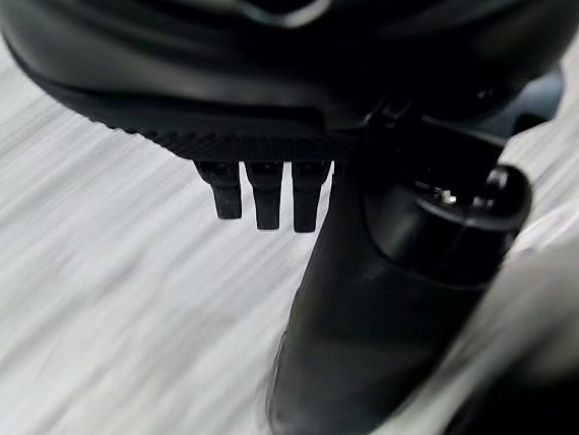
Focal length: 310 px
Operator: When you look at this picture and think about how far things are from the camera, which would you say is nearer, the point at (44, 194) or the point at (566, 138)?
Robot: The point at (44, 194)
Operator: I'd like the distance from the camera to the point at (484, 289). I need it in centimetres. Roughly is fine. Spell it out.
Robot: Seven centimetres
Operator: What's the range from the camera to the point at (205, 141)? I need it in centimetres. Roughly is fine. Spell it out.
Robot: Seven centimetres
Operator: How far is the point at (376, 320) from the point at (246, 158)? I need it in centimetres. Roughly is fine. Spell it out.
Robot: Five centimetres
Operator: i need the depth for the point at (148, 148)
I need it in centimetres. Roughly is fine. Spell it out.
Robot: Sixty-four centimetres
